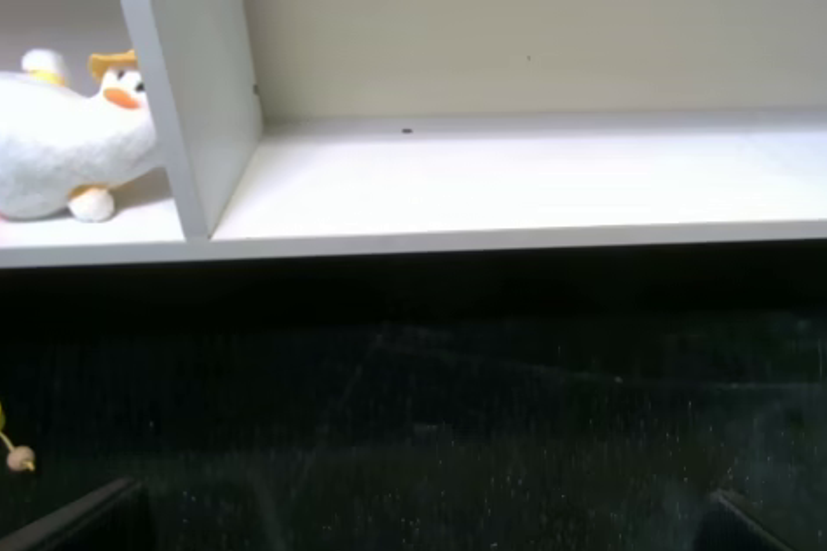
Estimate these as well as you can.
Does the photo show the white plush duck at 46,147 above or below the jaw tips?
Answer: The white plush duck at 46,147 appears above the jaw tips in the photo.
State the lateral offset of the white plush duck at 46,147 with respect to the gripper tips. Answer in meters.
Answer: Roughly 0.195 m to the left for the white plush duck at 46,147.
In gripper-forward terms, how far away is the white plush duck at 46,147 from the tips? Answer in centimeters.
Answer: 21.6 cm forward.
